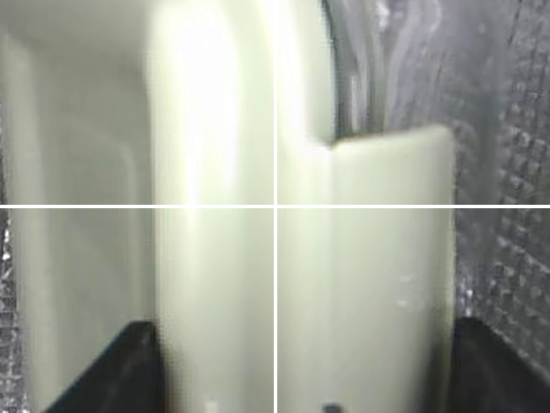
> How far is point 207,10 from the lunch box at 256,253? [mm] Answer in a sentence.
Going straight from point 207,10 to the lunch box at 256,253 covers 28 mm.
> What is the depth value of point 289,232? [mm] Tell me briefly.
The camera sees point 289,232 at a depth of 91 mm.
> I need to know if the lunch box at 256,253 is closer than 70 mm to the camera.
No
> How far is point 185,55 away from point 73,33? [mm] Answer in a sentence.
Measured point to point, point 185,55 and point 73,33 are 32 mm apart.
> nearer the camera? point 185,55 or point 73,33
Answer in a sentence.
In the depth comparison of point 185,55 and point 73,33, the closer one is point 185,55.
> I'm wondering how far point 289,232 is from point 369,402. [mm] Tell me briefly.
As the crow flies, point 369,402 to point 289,232 is 25 mm.
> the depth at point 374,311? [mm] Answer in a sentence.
From where the picture was taken, point 374,311 is about 96 mm away.
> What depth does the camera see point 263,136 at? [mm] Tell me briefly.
The camera sees point 263,136 at a depth of 91 mm.
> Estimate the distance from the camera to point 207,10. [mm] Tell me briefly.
The z-distance from the camera to point 207,10 is 91 mm.
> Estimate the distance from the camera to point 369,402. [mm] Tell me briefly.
The picture puts point 369,402 at a depth of 99 mm.
